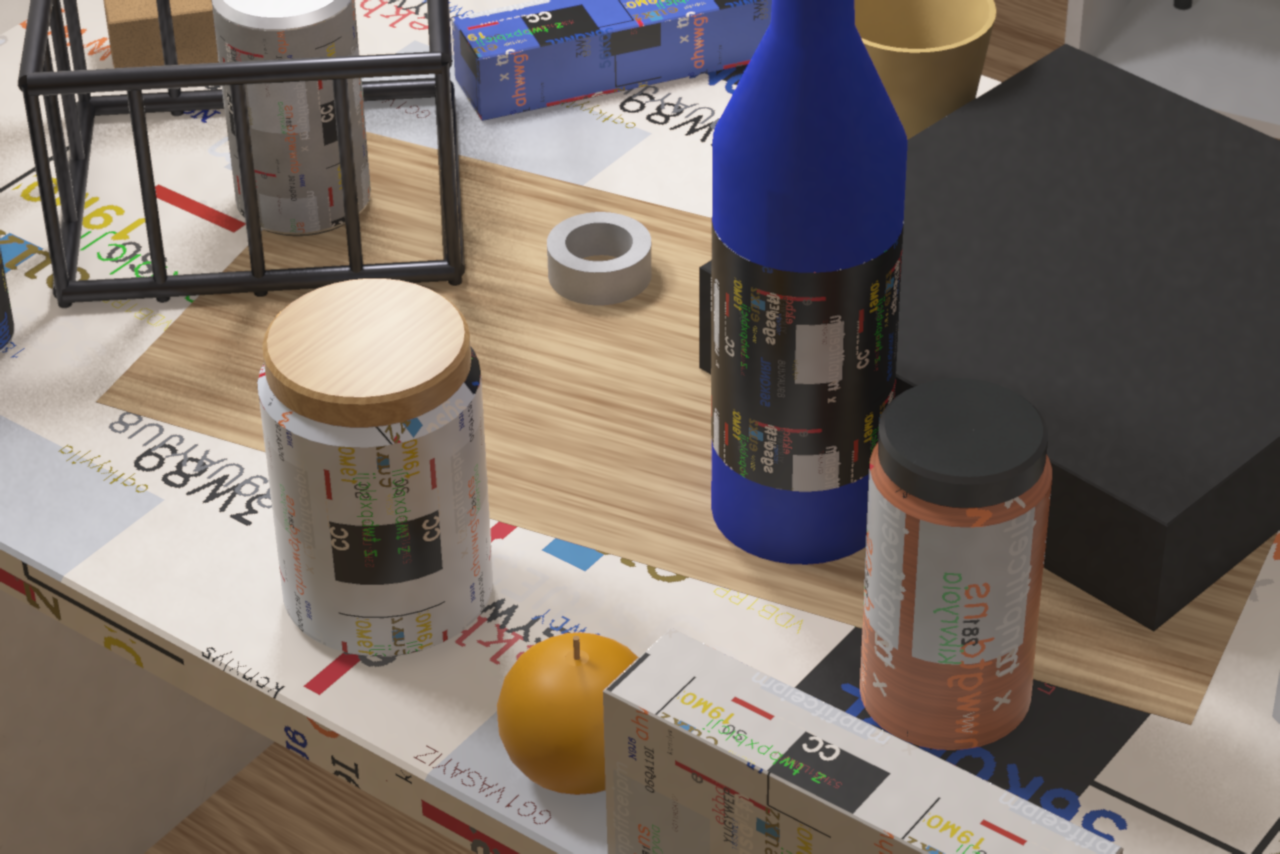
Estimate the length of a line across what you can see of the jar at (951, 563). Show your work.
Actual span ~ 6.5 cm
Edge pixels: (866, 558), (1042, 569)
Span in pixels = sqrt((1042 - 866)**2 + (569 - 558)**2) = 176 px
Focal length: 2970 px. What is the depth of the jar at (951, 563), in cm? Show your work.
Depth = focal length * actual span / span in pixels = 2970 * 6.5 / 176 = 109.7 cm
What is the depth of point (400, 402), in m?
1.121
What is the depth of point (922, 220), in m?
1.337
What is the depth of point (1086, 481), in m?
1.193
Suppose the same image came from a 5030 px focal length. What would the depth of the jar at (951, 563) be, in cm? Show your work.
Depth = focal length * actual span / span in pixels = 5030 * 6.5 / 176 = 185.8 cm
